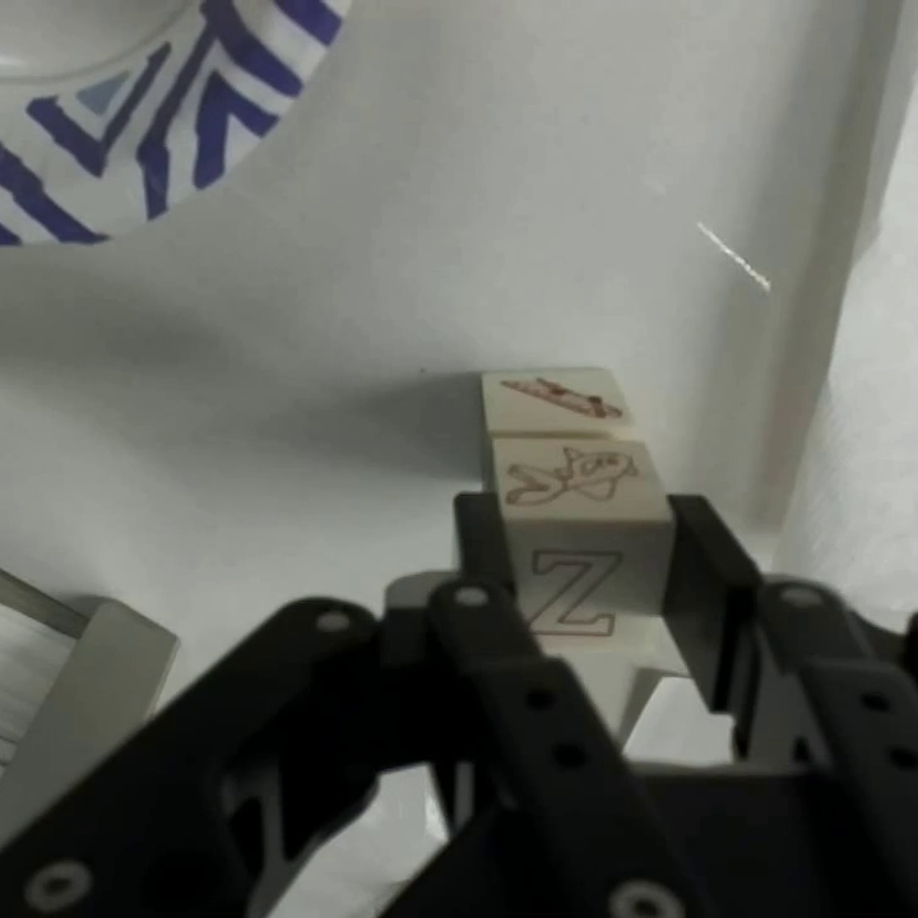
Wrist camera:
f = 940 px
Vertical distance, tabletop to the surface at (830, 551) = 2.5 centimeters.
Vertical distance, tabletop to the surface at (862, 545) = 2.6 centimeters.
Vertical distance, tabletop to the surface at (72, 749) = 4.8 centimeters.
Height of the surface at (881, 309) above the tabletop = 1.7 centimeters.
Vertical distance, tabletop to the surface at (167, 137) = 3.6 centimeters.
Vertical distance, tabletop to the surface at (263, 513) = 0.0 centimeters.
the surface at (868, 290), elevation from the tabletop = 1.7 centimeters.
